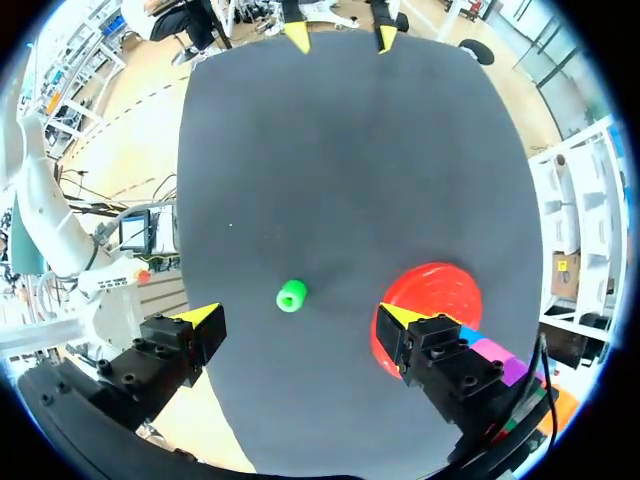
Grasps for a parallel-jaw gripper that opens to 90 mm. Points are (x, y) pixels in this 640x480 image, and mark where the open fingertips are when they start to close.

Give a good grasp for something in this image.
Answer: [[276, 280], [311, 305]]

